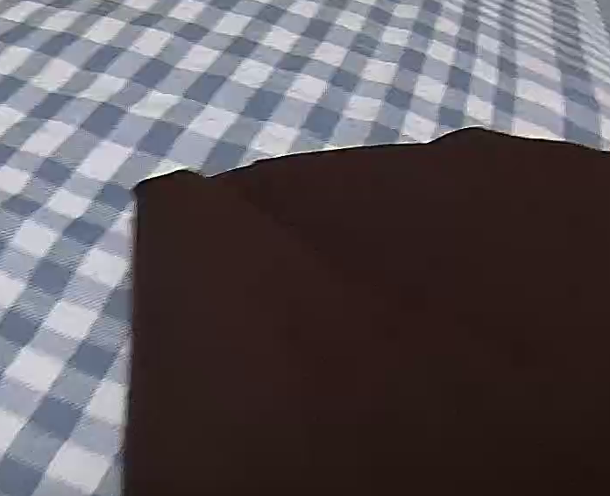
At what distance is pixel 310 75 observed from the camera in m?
0.349

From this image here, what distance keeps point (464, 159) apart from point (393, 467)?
0.163m

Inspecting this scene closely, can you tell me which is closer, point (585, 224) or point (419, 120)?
point (585, 224)

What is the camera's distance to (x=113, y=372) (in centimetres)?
20.0

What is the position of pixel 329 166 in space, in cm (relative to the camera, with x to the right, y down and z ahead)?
(1.1, -3.4, 26.9)

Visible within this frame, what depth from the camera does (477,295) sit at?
0.241 meters

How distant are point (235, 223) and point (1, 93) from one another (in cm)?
15.7

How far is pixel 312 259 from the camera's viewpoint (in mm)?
227

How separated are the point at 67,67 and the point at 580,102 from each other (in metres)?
0.324

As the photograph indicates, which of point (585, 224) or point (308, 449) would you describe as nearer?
point (308, 449)

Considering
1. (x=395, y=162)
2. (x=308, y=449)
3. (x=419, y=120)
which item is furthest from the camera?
(x=419, y=120)

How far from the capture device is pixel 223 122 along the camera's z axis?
30.4cm

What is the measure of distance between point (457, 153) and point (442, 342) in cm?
11.3

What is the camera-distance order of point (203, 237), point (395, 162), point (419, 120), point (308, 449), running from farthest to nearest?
point (419, 120)
point (395, 162)
point (203, 237)
point (308, 449)

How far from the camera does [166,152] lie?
0.281 meters

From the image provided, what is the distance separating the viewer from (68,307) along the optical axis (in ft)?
0.701

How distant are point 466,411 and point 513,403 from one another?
0.020 m

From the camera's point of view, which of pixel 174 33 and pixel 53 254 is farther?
pixel 174 33

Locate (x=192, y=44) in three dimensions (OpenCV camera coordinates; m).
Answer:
(-0.059, -0.117, 0.351)

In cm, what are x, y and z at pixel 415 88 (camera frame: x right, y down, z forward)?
(6.5, -9.3, 36.5)

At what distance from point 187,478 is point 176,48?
0.831 ft

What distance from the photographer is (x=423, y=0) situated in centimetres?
46.7

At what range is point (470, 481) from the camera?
0.187 metres
